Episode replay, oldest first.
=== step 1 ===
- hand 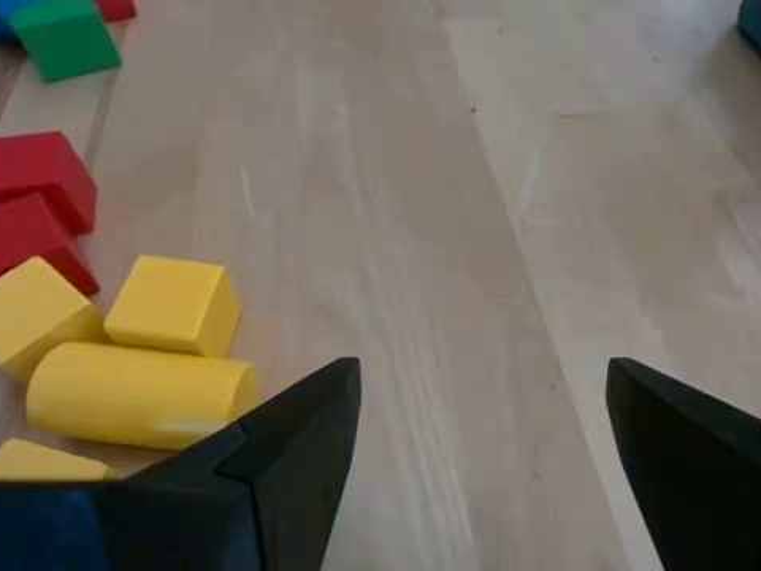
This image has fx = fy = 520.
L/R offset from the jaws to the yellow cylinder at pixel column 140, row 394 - 100 millimeters left
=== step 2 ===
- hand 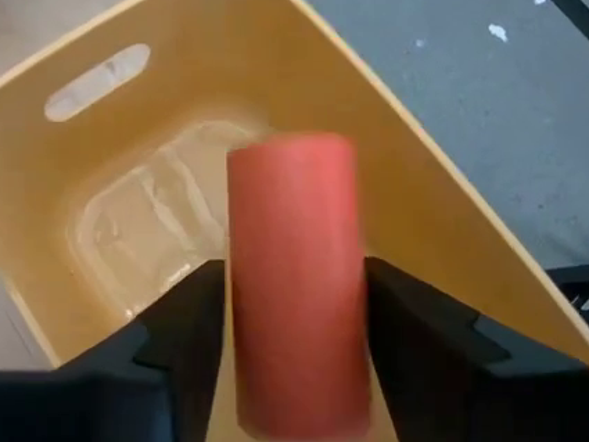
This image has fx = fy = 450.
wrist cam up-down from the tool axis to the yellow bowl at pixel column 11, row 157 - 24 millimeters up
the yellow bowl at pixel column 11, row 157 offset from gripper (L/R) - 74 millimeters left
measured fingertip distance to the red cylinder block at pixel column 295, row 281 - 21 millimeters
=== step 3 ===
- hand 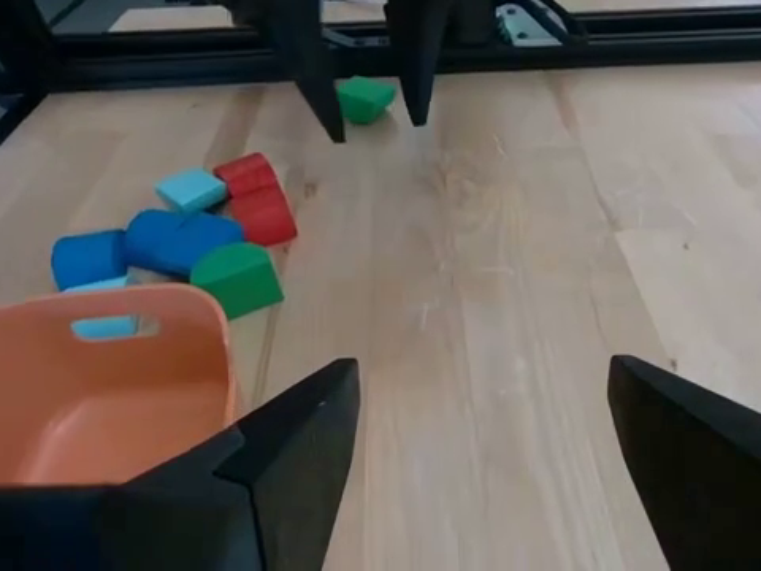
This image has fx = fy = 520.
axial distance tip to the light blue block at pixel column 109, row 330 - 86 millimeters
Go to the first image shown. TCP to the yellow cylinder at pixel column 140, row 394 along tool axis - 37 millimeters
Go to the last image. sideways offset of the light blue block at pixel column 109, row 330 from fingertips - 140 millimeters left
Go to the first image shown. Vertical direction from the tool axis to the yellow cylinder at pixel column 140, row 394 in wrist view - down
